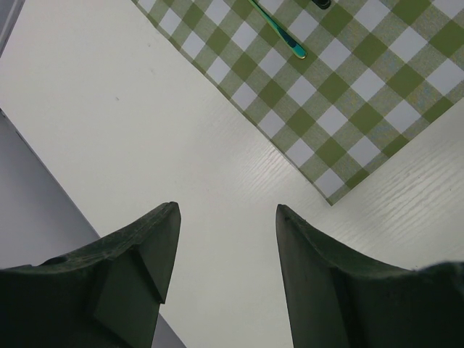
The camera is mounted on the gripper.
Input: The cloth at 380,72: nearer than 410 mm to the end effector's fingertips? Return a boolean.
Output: true
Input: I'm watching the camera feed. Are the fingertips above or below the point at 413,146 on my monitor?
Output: below
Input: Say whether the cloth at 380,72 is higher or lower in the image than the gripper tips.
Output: higher
